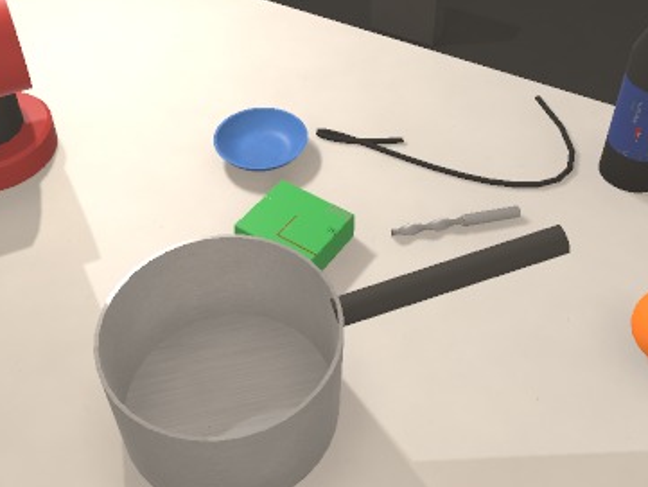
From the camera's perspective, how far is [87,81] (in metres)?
0.917

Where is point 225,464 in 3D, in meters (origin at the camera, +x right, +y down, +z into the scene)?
(-0.063, 0.138, 0.539)

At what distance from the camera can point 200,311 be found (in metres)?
0.681

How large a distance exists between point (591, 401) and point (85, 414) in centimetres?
38.1

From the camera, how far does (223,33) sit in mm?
982

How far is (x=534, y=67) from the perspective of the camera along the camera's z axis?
2.087 metres

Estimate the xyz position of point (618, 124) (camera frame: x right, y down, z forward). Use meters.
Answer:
(0.271, -0.109, 0.758)

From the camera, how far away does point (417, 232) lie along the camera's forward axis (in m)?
0.755

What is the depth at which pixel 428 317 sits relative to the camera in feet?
2.282

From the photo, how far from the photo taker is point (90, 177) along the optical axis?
81.1cm

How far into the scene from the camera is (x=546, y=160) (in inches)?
32.43

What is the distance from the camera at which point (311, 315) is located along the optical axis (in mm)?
648

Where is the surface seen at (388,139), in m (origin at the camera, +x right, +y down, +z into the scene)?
(0.066, -0.107, 0.838)

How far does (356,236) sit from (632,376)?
25.5 centimetres
